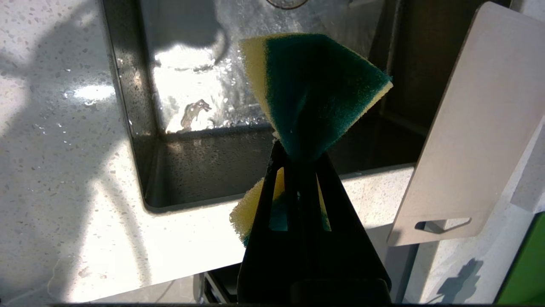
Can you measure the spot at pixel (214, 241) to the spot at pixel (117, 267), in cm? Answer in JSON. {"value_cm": 11.1}
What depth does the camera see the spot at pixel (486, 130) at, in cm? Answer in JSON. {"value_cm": 42.0}
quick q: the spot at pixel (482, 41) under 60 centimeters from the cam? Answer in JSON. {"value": true}
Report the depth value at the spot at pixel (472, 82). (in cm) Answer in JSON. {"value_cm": 37.0}
